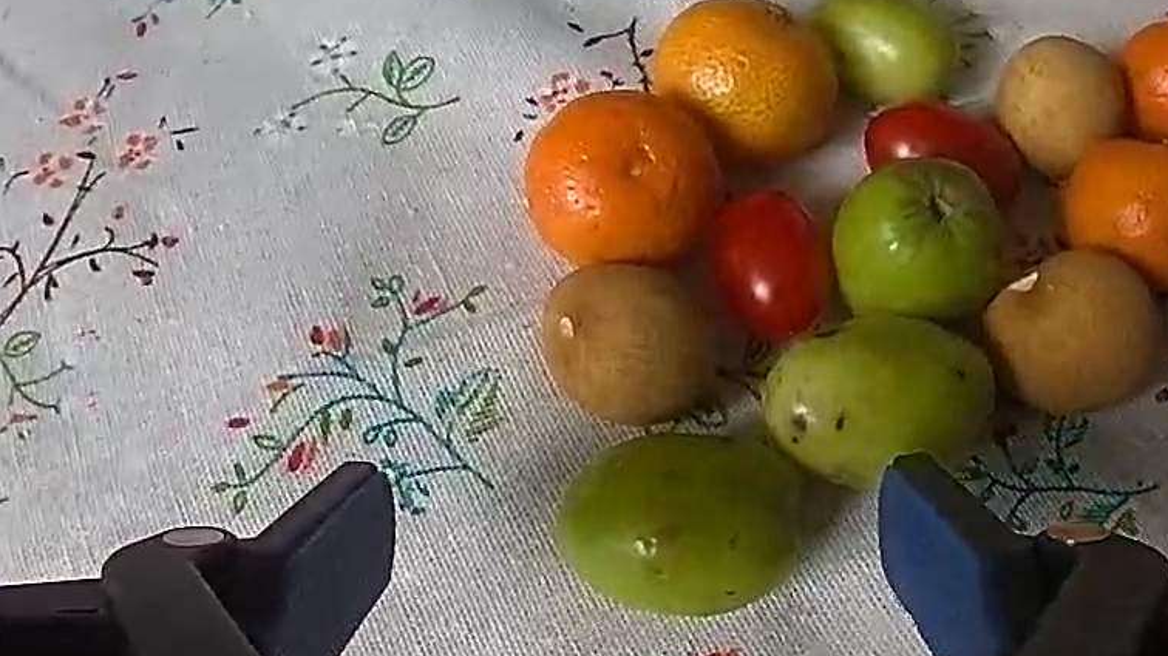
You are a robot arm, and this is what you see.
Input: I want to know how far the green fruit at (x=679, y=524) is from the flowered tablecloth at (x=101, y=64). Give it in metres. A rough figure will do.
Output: 0.17
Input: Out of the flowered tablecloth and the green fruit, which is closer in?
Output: green fruit
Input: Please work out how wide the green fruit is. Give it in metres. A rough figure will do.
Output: 0.04
